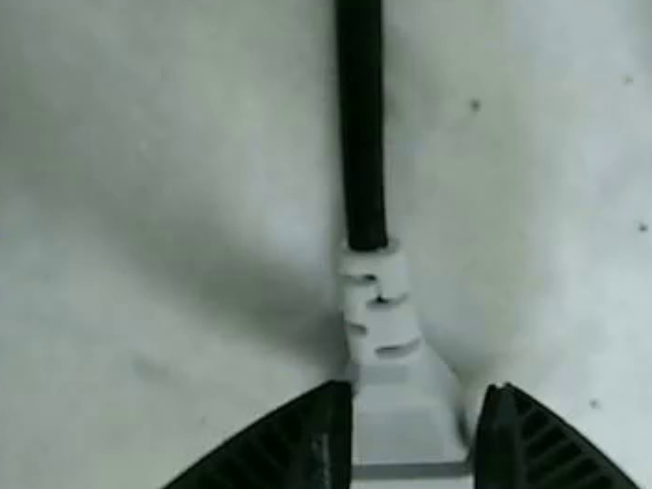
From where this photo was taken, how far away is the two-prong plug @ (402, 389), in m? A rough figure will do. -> approx. 0.12 m
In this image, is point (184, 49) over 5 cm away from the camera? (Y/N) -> Y
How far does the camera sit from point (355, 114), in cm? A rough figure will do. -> approx. 10 cm
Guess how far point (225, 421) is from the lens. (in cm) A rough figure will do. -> approx. 14 cm
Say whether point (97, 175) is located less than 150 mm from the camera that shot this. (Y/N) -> Y
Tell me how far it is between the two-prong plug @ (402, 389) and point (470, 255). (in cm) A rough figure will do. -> approx. 2 cm
